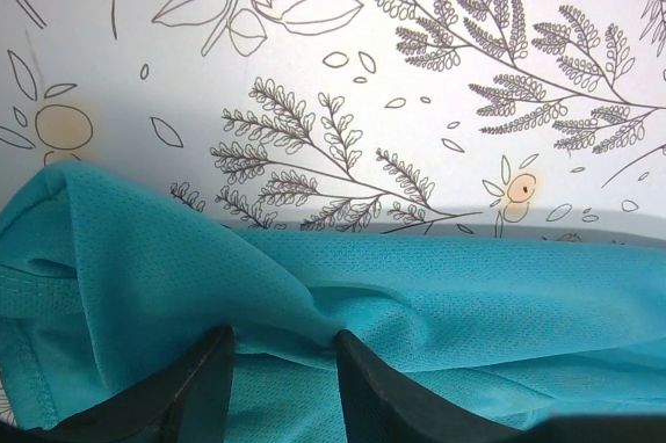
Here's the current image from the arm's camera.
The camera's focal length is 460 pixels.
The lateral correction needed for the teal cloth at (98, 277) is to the left.
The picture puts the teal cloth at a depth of 12 centimeters.
